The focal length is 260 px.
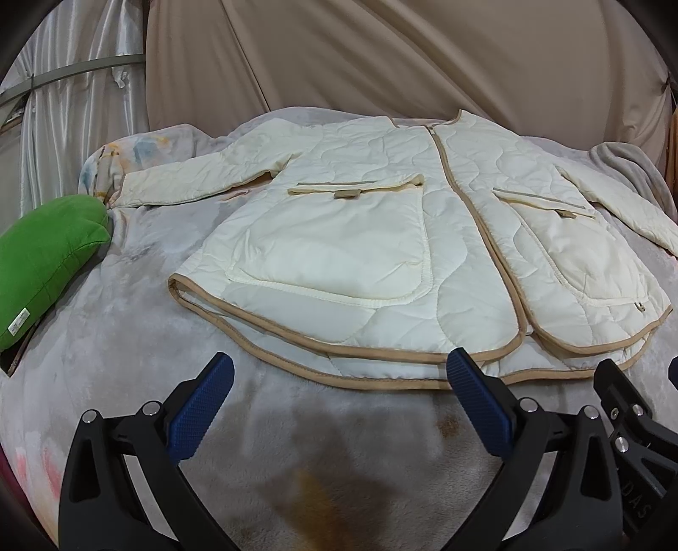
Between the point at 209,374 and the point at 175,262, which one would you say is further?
the point at 175,262

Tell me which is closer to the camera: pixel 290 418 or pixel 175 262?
pixel 290 418

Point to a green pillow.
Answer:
(47, 254)

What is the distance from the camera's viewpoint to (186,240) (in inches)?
11.29

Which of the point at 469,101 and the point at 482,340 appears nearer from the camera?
the point at 482,340

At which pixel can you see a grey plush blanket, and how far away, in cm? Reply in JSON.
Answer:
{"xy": [127, 339], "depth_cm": 17.6}

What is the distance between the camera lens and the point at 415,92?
0.48m

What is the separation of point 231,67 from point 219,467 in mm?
802

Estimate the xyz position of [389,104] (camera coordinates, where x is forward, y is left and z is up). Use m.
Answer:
(0.531, -0.123, 0.416)

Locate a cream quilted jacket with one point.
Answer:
[382,237]

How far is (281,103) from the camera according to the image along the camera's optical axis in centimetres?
58.2

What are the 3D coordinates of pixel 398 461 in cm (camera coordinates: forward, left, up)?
(10.2, -2.9, -9.1)

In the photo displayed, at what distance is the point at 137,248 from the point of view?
0.977 ft

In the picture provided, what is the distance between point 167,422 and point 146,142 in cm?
72.1

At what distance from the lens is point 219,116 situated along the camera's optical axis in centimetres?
61.5

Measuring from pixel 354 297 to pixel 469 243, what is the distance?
101 millimetres

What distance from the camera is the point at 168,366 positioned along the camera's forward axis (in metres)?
0.16

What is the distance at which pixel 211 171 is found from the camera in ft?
1.52

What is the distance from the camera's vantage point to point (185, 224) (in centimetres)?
33.0

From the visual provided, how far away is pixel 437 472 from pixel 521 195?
0.28 metres
